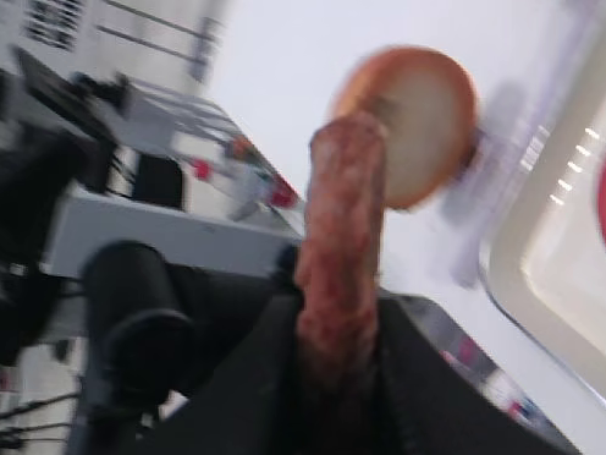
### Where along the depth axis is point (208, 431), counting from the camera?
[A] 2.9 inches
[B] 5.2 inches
A

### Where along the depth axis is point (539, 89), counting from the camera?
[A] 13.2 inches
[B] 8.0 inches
A

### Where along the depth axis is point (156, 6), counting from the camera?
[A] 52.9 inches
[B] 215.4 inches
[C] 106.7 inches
C

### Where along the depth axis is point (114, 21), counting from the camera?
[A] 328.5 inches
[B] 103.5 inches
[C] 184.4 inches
B

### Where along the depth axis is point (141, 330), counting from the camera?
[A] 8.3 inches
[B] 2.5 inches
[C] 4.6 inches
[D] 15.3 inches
D

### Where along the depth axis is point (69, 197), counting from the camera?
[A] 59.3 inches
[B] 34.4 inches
B

